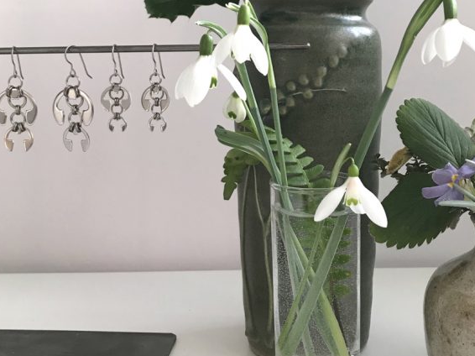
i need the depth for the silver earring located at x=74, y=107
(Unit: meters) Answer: 0.491
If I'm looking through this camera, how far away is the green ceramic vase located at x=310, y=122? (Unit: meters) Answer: 0.482
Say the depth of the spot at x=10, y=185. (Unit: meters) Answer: 0.648
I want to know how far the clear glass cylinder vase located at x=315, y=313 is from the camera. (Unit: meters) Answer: 0.439
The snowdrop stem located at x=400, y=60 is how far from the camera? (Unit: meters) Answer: 0.431
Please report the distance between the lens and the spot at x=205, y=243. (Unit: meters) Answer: 0.650
